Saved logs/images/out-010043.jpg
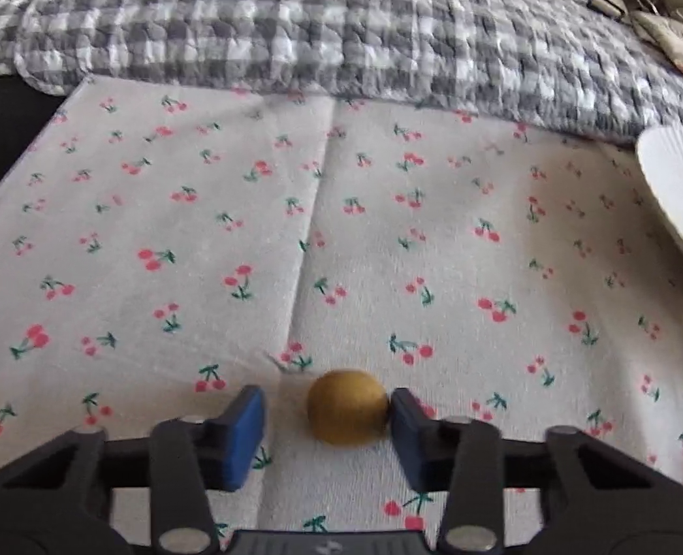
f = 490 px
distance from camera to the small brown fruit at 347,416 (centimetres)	15.0
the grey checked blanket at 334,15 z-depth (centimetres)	30.5
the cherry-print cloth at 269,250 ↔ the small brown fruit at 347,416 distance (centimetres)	9.5
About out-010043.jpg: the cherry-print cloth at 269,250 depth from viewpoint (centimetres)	21.8
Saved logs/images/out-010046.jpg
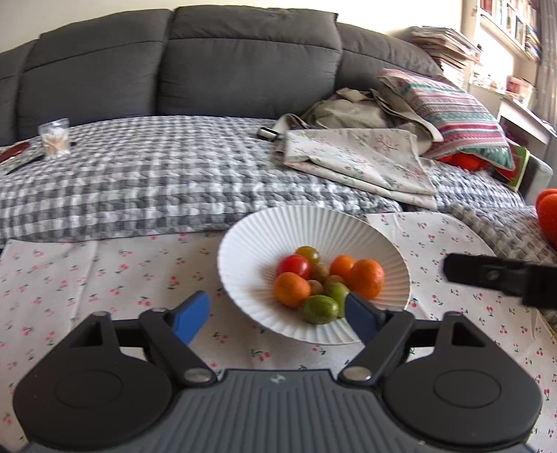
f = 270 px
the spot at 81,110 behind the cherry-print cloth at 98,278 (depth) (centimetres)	36.0
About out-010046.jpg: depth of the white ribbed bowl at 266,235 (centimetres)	34.0
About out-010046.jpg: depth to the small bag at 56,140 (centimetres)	40.0
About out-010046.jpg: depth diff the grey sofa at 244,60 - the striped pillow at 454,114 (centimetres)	15.7
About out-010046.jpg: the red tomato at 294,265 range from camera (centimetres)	28.7
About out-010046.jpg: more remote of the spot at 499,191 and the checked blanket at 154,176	spot at 499,191
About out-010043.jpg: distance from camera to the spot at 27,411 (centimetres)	15.0
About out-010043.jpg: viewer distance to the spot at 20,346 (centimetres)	16.8
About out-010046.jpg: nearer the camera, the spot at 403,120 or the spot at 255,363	spot at 255,363
